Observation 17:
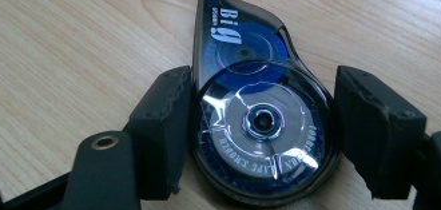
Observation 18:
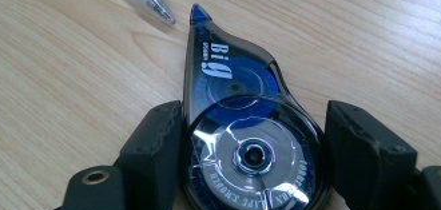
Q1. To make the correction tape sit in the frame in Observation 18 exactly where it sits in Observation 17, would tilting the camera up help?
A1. No

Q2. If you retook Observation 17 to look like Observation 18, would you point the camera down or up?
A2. Up

